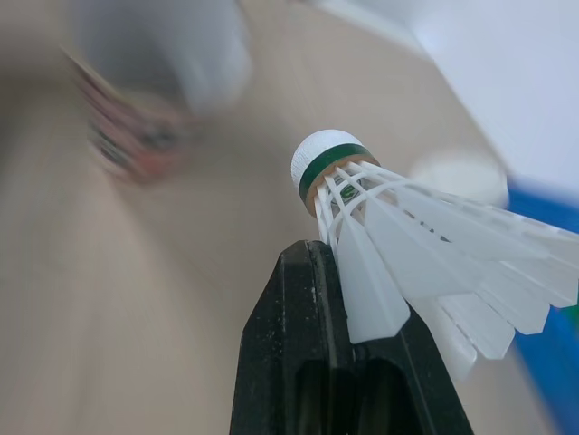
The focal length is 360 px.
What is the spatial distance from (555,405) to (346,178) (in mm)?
330

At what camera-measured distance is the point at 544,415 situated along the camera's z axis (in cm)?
28.8

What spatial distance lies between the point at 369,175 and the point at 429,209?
1.9cm

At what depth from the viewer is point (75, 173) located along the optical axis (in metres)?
0.222

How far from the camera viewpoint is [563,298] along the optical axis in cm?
8.7

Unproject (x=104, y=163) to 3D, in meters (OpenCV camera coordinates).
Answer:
(-0.125, -0.036, 0.235)

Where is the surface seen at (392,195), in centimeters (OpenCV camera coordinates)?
(2.5, -0.5, 8.8)

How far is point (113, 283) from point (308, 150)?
0.147m

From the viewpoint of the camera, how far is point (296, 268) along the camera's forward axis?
71 millimetres

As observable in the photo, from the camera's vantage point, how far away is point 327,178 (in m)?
0.100

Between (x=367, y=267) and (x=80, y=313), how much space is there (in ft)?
0.551

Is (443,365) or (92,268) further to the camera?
(92,268)

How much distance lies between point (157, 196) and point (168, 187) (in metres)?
0.011

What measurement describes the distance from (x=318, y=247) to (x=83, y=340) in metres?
0.151

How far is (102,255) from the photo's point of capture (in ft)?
0.661

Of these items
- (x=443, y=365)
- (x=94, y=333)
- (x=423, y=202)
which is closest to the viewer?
(x=443, y=365)

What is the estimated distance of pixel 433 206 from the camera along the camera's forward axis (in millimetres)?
80

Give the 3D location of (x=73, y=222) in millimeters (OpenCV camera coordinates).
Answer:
(-127, 3, 205)

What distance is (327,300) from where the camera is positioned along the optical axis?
64 mm

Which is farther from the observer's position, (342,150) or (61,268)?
(61,268)

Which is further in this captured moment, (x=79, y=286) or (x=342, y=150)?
(x=79, y=286)

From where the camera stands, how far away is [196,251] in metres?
0.229

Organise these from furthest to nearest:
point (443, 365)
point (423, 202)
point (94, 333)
point (94, 333) > point (423, 202) > point (443, 365)
